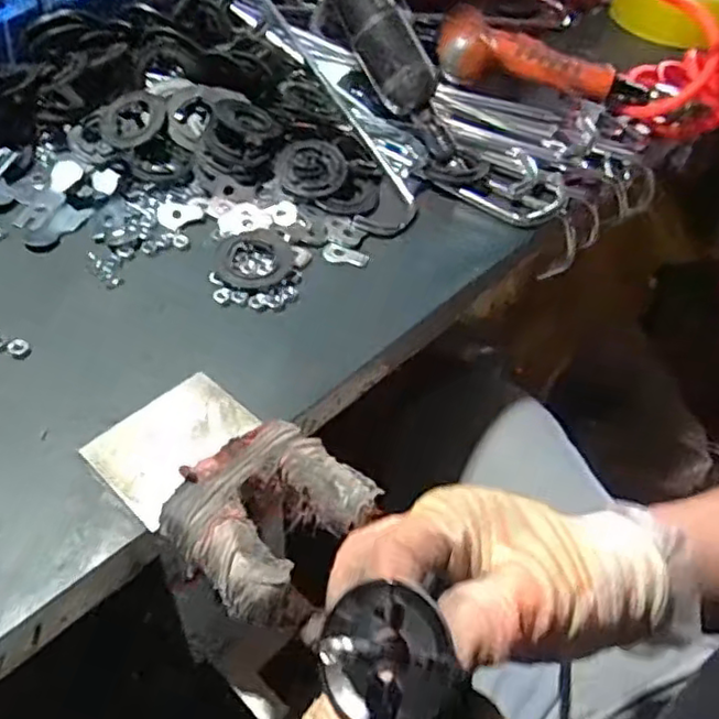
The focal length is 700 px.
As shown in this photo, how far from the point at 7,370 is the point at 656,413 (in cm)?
75.7

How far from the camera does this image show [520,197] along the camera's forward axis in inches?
19.70

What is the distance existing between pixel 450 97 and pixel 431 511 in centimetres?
38.6

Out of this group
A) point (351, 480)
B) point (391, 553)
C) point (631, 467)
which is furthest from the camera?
point (631, 467)

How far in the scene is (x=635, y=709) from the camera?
42.4 cm

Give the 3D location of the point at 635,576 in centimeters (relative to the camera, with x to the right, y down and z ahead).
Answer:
(11.0, 8.6, 28.7)

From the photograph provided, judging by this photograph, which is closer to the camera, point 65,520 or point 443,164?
point 65,520

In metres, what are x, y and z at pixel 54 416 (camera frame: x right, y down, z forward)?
(-0.154, 0.028, 0.349)

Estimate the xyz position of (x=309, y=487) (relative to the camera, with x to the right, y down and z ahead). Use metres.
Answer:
(-0.022, 0.055, 0.303)

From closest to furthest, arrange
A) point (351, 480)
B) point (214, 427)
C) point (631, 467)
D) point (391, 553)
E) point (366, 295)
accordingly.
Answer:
point (391, 553), point (351, 480), point (214, 427), point (366, 295), point (631, 467)

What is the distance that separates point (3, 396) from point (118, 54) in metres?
0.28

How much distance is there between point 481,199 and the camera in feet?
1.62

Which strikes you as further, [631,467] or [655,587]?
[631,467]

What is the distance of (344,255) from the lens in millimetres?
445

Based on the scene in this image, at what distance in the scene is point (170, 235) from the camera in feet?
1.46

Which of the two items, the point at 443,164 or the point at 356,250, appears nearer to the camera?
the point at 356,250

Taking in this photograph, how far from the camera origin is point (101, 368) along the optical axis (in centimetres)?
37.3

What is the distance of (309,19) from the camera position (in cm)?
58.4

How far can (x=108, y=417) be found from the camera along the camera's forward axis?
35.1 centimetres

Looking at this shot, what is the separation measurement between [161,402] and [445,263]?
20.3cm

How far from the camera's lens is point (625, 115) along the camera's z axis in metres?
0.57

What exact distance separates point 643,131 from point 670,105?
32mm

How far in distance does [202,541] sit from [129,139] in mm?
322
